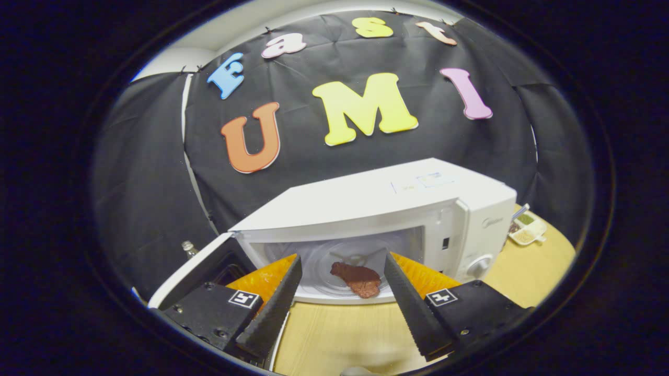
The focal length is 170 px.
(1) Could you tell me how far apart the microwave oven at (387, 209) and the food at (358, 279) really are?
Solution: about 23.1 cm
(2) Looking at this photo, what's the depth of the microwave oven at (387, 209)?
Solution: about 19.4 cm
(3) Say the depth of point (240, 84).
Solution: about 54.1 cm
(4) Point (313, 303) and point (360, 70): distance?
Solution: about 91.4 cm
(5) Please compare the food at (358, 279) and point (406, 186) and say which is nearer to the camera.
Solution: point (406, 186)
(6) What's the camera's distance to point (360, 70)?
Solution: about 51.1 cm
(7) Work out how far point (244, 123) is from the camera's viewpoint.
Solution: about 60.4 cm
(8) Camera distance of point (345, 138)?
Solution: about 60.8 cm
